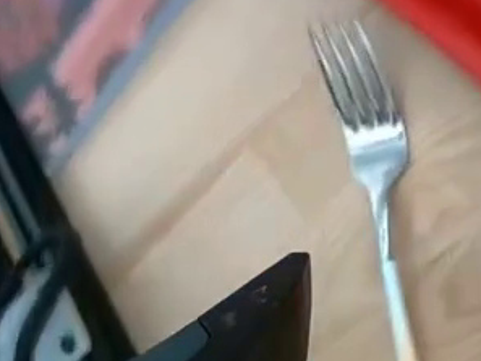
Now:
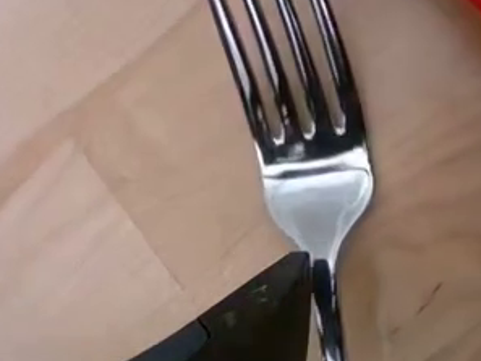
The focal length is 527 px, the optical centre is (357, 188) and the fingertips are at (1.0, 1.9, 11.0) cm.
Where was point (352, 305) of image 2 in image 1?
[395, 222]
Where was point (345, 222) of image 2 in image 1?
[393, 172]
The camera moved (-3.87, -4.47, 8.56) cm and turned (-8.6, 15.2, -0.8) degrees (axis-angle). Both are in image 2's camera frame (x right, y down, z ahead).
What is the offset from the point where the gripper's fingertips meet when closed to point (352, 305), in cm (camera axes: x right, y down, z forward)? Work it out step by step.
In image 1: (395, 222)
Lens distortion: small
With the camera's turn undone = (395, 222) rotated by (8.6, -15.2, 0.8) degrees = (254, 142)
Shift in y = 142 − 305 = -163 px
Pixels from centre = 142 − 188 = -46 px
Depth = (focal length × move down − pixels from centre × move ahead) / shift = (527 × (-4.47) − (-46) × 8.56) / (-163) = (-2355.69 − (-393.76)) / (-163) = -1961.93 / (-163) = 12.0 cm
Right of the camera = (x − centre x) × depth / focal length = (352 − 357) × 12.0 / 527 = -0.1 cm
Down from the camera = (y − centre y) × depth / focal length = (305 − 188) × 12.0 / 527 = 2.7 cm
From the fingertips = (right, down, depth) − fingertips = (-0.1, 2.7, 12.0) − (1.0, 1.9, 11.0) = (-1.1, 0.8, 1.0) cm
Is that point where the fingertips would close? maybe
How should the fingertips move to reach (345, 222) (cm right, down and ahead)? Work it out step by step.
In image 1: (393, 172)
Lens distortion: small
With the camera's turn undone = (393, 172) rotated by (8.6, -15.2, 0.8) degrees = (252, 90)
Shift in y = 90 − 222 = -132 px
Pixels from centre = 90 − 188 = -98 px
Depth = (focal length × move down − pixels from centre × move ahead) / shift = (527 × (-4.47) − (-98) × 8.56) / (-132) = (-2355.69 − (-838.88)) / (-132) = -1516.81 / (-132) = 11.5 cm
Right of the camera = (x − centre x) × depth / focal length = (345 − 357) × 11.5 / 527 = -0.3 cm
Down from the camera = (y − centre y) × depth / focal length = (222 − 188) × 11.5 / 527 = 0.7 cm
From the fingertips = (right, down, depth) − fingertips = (-0.3, 0.7, 11.5) − (1.0, 1.9, 11.0) = (-1.3, -1.2, 0.5) cm
Is that point where the fingertips would close? maybe
